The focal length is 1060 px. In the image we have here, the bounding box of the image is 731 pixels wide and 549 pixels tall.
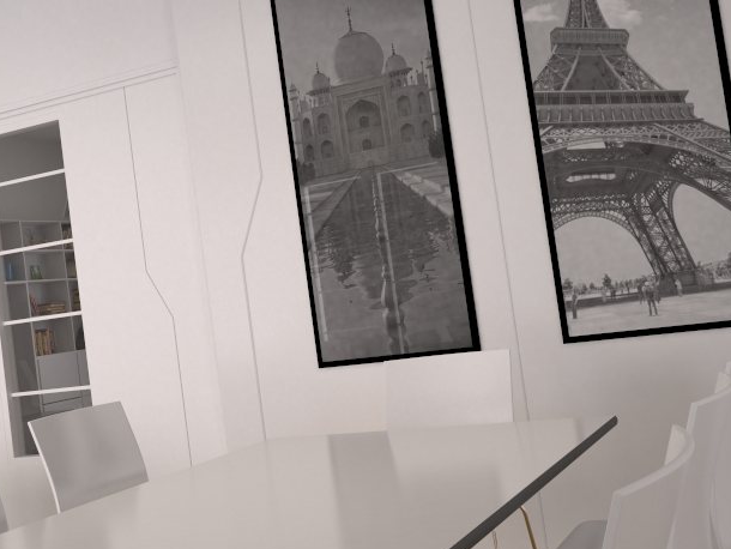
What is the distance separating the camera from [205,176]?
5.19m

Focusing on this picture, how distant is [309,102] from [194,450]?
1.89 metres

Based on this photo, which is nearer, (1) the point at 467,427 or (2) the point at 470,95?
(1) the point at 467,427

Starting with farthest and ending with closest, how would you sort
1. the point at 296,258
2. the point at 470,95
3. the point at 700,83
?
the point at 296,258 > the point at 470,95 > the point at 700,83

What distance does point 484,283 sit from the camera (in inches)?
183

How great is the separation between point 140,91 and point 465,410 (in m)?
2.74

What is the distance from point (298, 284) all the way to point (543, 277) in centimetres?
115

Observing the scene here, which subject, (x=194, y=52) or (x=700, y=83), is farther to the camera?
(x=194, y=52)

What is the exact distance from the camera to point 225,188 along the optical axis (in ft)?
16.9

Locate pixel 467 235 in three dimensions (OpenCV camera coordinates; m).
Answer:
(0.44, -0.17, 4.68)

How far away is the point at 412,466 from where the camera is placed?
279cm

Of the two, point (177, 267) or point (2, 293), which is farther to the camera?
point (2, 293)

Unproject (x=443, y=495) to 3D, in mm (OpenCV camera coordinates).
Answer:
(169, 481, 2353)

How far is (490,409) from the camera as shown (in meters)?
3.72

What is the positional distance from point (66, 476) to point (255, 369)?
1.87m

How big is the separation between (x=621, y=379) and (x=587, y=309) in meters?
0.31

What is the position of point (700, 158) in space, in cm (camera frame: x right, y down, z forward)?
(131, -45, 428)

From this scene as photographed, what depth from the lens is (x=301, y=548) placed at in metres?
2.00

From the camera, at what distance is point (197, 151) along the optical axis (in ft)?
17.1

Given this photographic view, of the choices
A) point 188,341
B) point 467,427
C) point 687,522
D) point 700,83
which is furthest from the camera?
point 188,341

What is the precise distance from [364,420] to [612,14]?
2.06 metres

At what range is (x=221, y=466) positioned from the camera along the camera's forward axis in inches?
126

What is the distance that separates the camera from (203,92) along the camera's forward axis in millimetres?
5178
